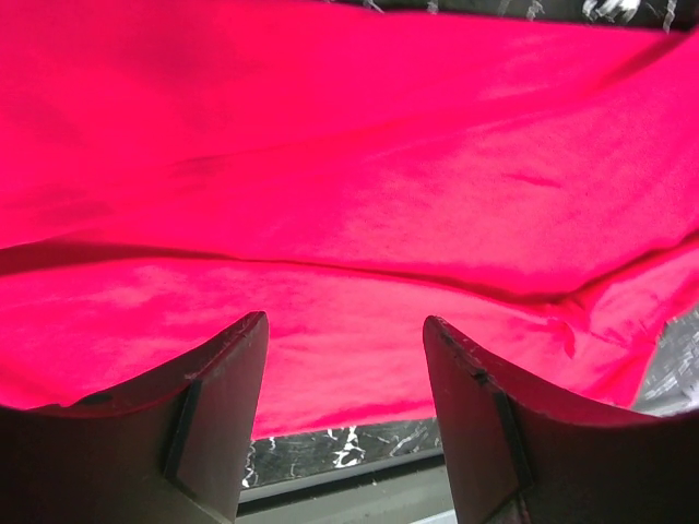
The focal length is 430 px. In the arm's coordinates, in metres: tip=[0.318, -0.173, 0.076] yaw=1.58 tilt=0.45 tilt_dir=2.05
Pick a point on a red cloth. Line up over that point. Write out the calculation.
Red cloth: at (353, 174)
Spot straight below the gripper: (294, 233)
Error right in the image ≈ 0.028 m
Error up in the image ≈ 0.025 m
Image right, in the arm's axes = (cos(yaw), sin(yaw)) = (cos(1.58), sin(1.58)) = (-0.009, 1.000)
Image up, in the arm's axes = (-sin(yaw), cos(yaw)) = (-1.000, -0.009)
Move = error right × image right + error up × image up = 0.028 × (-0.009, 1.000) + 0.025 × (-1.000, -0.009) = (-0.025, 0.028) m
New position = tip + move = (0.318, -0.173) + (-0.025, 0.028) = (0.293, -0.145) m
Length of the move = √((-0.025)² + 0.028²) = 0.038 m
Lined up before moving (within 0.02 m)? 0.038 ≥ 0.02, so no
